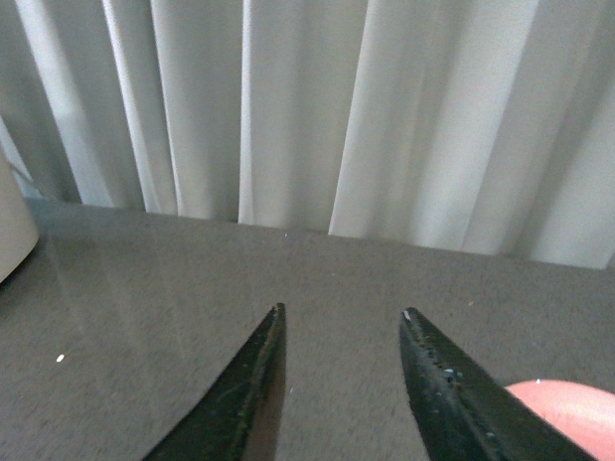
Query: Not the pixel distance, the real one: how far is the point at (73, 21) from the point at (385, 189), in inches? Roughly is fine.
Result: 20 in
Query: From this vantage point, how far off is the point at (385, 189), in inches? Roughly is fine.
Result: 24 in
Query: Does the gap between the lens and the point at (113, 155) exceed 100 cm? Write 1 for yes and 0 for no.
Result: 0
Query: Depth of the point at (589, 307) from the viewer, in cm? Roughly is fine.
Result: 51 cm
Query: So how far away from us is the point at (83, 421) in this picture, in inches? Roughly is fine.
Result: 14 in
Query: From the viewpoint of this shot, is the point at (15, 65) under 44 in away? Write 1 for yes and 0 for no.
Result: 1
